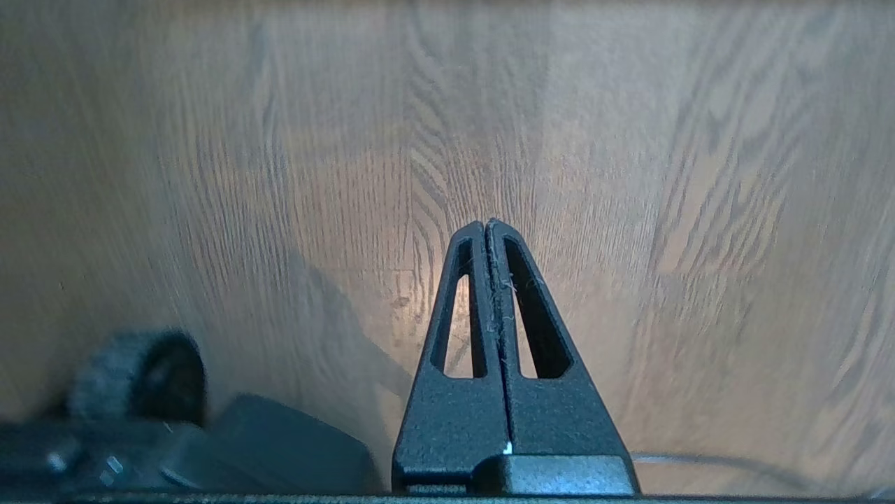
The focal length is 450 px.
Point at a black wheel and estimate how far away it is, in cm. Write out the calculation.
Pixel: (141, 382)
Edges: (79, 372), (204, 378)
Size in pixels = sqrt((204 - 79)^2 + (378 - 372)^2) = 125 px
Physical size ≈ 12.3 cm
Distance from the camera = focal length * physical size / size in pixels = 450 * 12.3 / 125 = 44.3 cm
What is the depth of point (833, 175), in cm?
43.9
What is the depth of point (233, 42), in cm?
40.3
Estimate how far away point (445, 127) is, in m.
0.428
